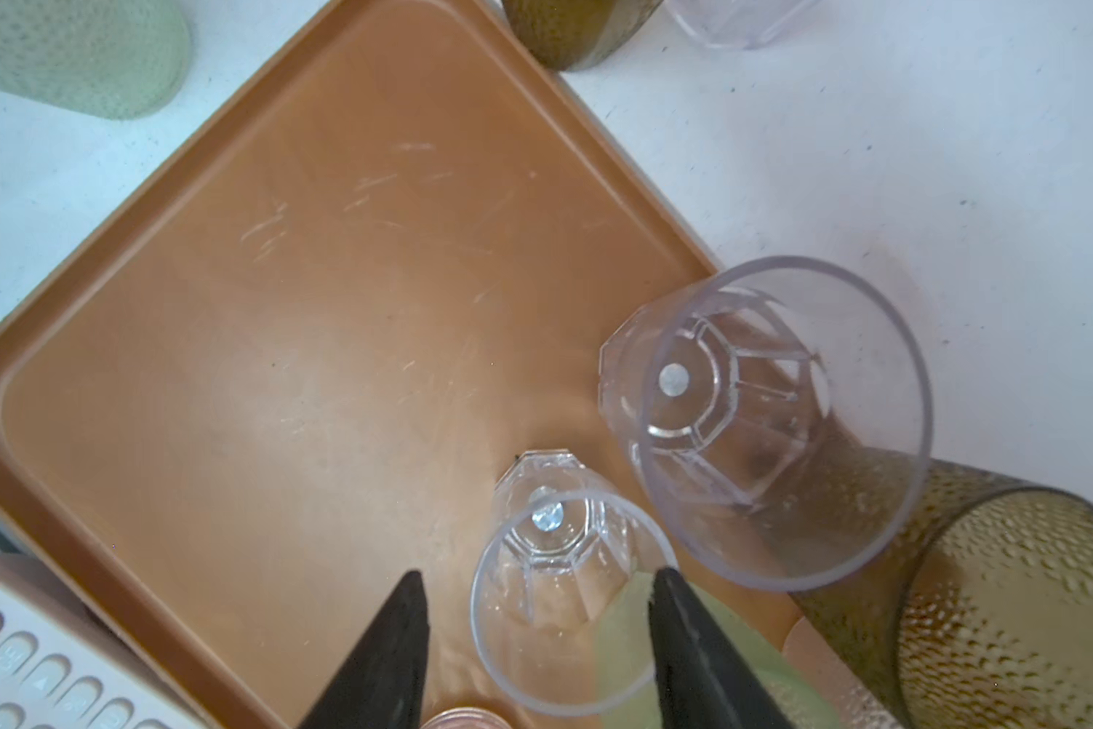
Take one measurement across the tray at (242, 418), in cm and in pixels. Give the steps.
Actual size ≈ 27.3 cm
Edge pixels: (160, 674), (649, 193)
Size in pixels = sqrt((649 - 160)^2 + (674 - 193)^2) = 686 px
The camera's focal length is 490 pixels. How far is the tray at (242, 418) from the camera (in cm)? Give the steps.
Distance from the camera = focal length * actual size / size in pixels = 490 * 27.3 / 686 = 19.5 cm
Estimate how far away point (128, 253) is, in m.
0.200
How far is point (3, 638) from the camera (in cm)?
18.0
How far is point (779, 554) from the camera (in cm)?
14.2
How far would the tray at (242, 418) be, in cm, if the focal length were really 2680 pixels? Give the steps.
Distance from the camera = focal length * actual size / size in pixels = 2680 * 27.3 / 686 = 106.7 cm
